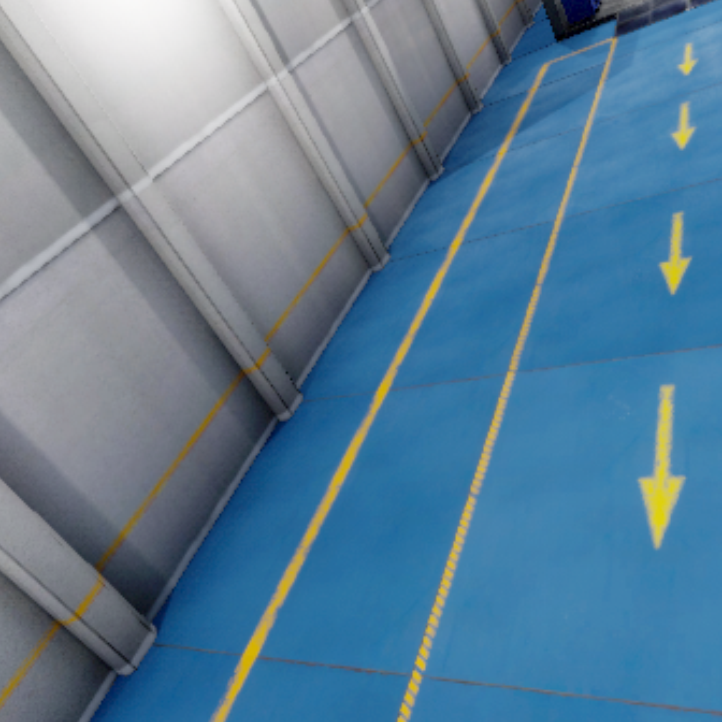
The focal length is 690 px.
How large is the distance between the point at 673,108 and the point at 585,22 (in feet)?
30.1

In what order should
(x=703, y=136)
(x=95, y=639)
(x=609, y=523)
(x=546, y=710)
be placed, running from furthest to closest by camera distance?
1. (x=703, y=136)
2. (x=95, y=639)
3. (x=609, y=523)
4. (x=546, y=710)

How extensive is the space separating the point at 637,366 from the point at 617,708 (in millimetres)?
3880

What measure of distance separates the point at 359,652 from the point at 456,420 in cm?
307

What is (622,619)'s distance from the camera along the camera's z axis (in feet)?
18.9

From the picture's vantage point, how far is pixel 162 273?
9472mm

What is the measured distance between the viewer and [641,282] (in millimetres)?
9095

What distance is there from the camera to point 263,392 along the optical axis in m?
10.6

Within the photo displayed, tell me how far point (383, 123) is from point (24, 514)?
10776mm

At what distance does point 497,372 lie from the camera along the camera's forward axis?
9.15 metres

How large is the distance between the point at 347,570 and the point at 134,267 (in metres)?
4.70

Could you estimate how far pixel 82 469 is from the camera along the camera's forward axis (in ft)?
27.1

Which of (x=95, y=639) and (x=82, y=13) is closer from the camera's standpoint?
(x=95, y=639)

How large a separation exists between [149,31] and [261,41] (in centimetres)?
222

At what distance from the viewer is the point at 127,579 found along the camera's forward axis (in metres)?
8.57

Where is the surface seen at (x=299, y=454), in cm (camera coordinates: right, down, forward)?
(-84, 128, 998)

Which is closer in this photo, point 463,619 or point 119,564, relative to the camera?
point 463,619

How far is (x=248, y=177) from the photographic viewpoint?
1107 cm

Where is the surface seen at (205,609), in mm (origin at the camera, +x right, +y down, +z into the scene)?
(-1794, 2862, 8474)

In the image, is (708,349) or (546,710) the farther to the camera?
(708,349)

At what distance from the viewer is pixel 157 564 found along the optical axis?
29.3 feet

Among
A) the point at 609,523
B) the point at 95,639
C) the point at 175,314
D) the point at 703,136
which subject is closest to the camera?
the point at 609,523

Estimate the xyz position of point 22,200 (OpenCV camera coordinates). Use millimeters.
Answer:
(-3853, -1868, 7995)
